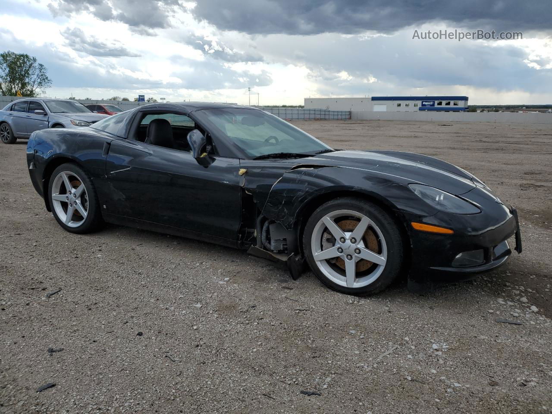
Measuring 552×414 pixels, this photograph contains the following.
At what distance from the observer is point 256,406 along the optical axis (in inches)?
85.6

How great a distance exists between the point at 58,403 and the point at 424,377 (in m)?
1.87

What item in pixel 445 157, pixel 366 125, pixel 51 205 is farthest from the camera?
pixel 366 125

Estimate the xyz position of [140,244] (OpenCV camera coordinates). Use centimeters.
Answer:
(-141, 39, 467)

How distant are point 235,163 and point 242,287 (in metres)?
1.04

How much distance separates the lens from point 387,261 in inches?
124

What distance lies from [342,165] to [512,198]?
4.70m

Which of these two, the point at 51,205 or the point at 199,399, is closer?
the point at 199,399

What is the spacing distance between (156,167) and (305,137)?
5.22 ft

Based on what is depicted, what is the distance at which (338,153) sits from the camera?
4109mm

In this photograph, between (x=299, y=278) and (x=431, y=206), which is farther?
(x=299, y=278)

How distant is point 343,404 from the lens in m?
2.19

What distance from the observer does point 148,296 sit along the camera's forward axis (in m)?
3.43

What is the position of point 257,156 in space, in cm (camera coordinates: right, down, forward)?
(-16, -44, 389)

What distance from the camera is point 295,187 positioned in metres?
3.46

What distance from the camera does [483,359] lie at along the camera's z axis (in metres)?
2.57

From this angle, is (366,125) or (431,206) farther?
(366,125)

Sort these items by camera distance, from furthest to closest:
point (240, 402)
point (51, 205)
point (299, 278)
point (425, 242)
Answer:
point (51, 205) > point (299, 278) > point (425, 242) > point (240, 402)

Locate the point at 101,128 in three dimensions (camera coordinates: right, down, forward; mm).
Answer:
(-1890, -855, 4871)

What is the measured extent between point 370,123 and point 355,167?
47.2m

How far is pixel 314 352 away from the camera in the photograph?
264 centimetres

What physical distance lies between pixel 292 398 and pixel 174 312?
124 cm

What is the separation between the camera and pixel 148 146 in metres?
4.36
